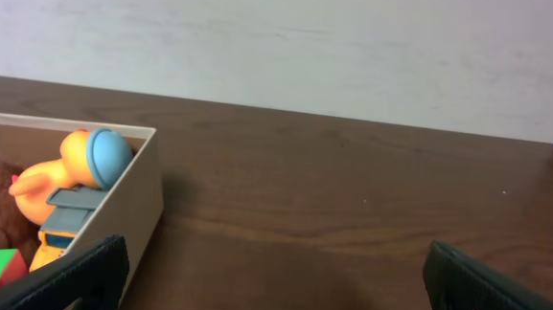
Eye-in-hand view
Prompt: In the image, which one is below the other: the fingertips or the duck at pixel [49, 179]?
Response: the fingertips

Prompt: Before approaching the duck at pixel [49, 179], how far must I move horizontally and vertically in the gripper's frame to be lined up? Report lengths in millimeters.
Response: 176 millimeters to the left; 51 millimeters down

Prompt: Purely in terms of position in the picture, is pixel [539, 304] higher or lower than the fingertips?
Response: lower

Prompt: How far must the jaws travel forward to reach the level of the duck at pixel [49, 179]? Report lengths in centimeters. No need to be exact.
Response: 14 centimeters

